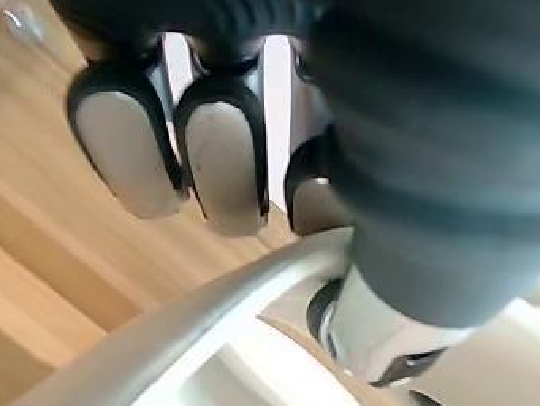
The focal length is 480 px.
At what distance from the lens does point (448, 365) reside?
0.098 meters

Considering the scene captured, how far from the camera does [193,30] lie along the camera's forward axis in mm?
77

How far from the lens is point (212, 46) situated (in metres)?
0.079

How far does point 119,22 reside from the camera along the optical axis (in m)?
0.077

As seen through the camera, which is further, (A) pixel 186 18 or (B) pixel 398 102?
(A) pixel 186 18

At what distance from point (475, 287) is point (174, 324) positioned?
4.0 cm

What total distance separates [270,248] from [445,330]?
0.086 meters

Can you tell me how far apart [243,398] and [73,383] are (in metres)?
0.093

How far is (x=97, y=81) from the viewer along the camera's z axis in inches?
3.24

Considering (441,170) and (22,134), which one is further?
(22,134)

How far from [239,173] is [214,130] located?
0.43 inches

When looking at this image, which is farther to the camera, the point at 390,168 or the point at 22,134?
the point at 22,134

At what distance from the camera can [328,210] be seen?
0.090m

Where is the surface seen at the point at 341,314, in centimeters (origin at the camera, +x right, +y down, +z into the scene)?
(1.2, 1.8, 7.7)

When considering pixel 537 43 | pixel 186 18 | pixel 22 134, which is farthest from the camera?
pixel 22 134

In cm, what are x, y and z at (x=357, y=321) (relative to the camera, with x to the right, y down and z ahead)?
(1.4, 1.9, 7.4)

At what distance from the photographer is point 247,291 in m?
0.068

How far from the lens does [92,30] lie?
80 millimetres

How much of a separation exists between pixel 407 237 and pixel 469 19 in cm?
2.5

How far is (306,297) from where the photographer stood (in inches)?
3.23

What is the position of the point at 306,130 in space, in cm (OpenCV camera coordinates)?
(0.7, -1.4, 9.9)

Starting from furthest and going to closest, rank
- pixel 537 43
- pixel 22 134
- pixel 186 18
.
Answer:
pixel 22 134 > pixel 186 18 > pixel 537 43
